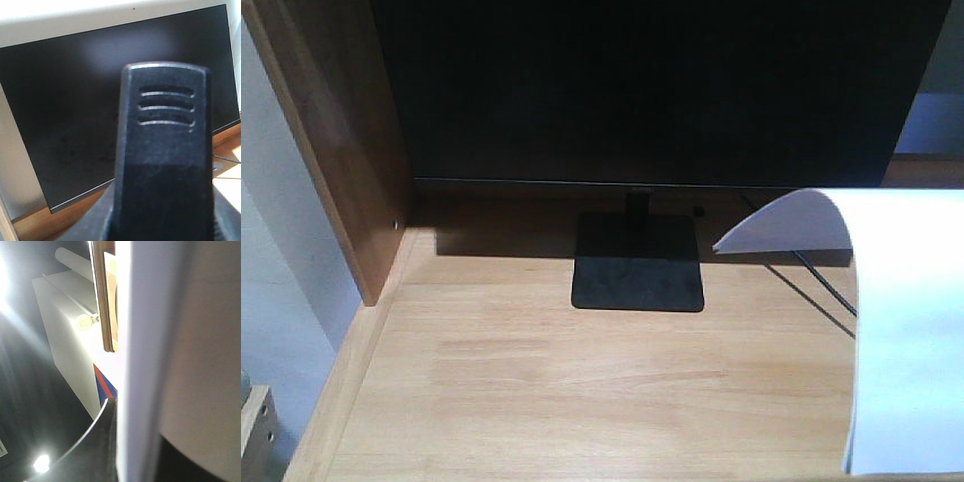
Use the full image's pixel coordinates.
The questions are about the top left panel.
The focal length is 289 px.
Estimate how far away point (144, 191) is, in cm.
7.8
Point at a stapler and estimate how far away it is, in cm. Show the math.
Location: (163, 146)
Edges: (115, 171), (211, 171)
Size in the image = 211 - 115 = 96 px
Actual size: about 3.1 cm
Distance from the camera = focal length * actual size / size in the image = 289 * 3.1 / 96 = 9.3 cm
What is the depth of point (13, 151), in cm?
65.8
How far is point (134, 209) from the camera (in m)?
0.08
